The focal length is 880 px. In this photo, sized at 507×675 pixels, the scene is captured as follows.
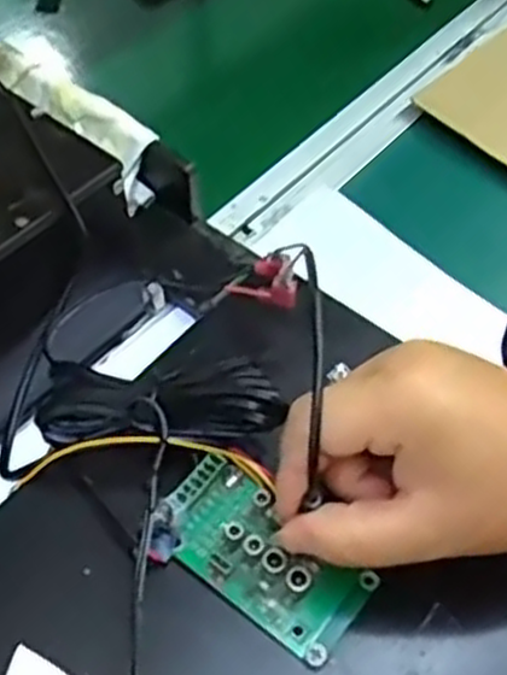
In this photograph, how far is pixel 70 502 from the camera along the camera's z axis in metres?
0.335

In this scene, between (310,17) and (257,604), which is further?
(310,17)

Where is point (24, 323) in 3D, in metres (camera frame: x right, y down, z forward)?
(-0.099, -0.006, 0.385)

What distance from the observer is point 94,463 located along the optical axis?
34.3 cm

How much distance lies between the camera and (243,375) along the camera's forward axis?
1.103 feet

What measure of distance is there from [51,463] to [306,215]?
221 mm

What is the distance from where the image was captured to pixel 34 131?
37.6cm

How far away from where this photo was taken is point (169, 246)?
1.534ft

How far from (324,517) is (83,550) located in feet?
0.326

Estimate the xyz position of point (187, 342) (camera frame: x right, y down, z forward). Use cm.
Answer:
(-2.8, 0.2, 37.6)

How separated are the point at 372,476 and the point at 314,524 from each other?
0.089ft

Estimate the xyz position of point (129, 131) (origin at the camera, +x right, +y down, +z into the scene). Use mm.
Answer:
(-64, -106, 453)

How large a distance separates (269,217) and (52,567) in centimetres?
24.4

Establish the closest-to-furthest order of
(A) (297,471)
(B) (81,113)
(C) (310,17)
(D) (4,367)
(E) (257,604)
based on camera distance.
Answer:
(A) (297,471), (E) (257,604), (D) (4,367), (B) (81,113), (C) (310,17)

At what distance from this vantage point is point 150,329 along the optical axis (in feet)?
1.472

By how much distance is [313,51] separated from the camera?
2.703 ft

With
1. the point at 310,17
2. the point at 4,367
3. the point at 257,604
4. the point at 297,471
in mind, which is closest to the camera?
the point at 297,471

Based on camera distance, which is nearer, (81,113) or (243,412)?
(243,412)

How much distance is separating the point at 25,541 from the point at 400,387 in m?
0.153

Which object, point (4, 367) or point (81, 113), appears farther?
point (81, 113)

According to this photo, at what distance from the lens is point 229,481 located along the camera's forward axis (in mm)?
335

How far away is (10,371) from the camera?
388mm

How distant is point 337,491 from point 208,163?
0.696 m
